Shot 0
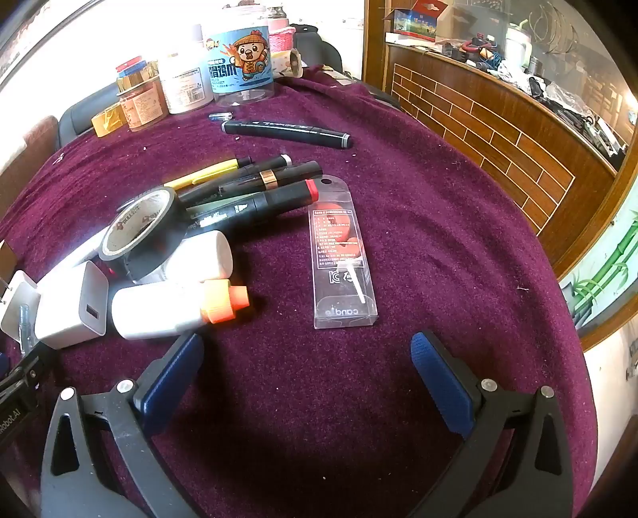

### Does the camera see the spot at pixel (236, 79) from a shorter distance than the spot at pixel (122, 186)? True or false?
false

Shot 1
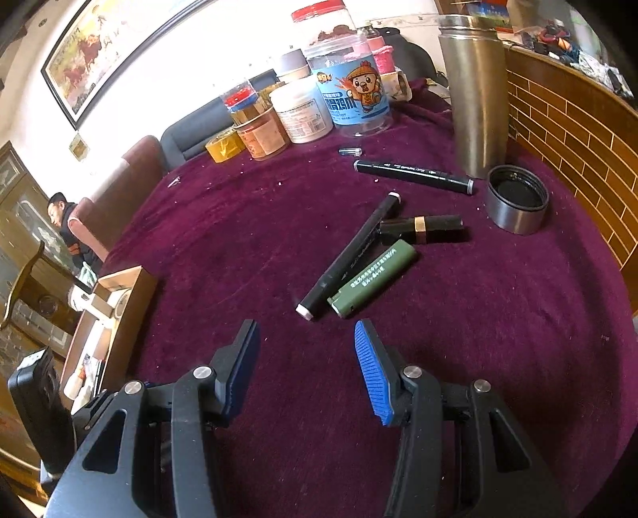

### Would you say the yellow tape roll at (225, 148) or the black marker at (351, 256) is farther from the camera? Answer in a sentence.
I'd go with the yellow tape roll.

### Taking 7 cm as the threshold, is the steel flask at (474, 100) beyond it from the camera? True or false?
true

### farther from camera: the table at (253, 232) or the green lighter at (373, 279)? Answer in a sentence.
The table is further away.

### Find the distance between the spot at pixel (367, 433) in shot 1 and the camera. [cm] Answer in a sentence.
It's about 12.5 cm away.

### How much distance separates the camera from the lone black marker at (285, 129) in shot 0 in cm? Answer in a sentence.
I'd say 21.7 cm.

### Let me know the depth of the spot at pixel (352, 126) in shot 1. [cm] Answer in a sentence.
I'd say 33.4 cm.

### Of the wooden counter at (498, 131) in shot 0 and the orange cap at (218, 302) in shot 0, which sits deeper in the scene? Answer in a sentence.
The wooden counter is deeper.

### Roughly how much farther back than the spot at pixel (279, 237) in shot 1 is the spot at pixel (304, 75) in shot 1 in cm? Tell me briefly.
By about 12.6 cm.

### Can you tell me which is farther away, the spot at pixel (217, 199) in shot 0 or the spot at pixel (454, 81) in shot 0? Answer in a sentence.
The spot at pixel (454, 81) in shot 0, it's more distant.

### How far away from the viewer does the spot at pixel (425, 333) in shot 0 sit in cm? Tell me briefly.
Roughly 9.7 cm.

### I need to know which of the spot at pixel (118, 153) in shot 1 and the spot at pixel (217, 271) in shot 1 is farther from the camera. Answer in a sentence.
The spot at pixel (118, 153) in shot 1, it's more distant.

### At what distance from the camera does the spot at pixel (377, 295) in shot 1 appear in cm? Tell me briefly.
Roughly 18.3 cm from the viewpoint.

